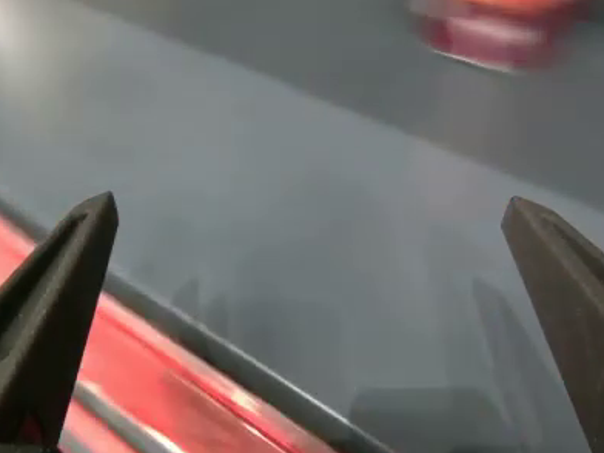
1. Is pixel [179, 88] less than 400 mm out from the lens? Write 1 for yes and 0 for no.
1
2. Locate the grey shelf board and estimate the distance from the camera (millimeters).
[296, 165], 220 mm
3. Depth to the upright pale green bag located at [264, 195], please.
not visible
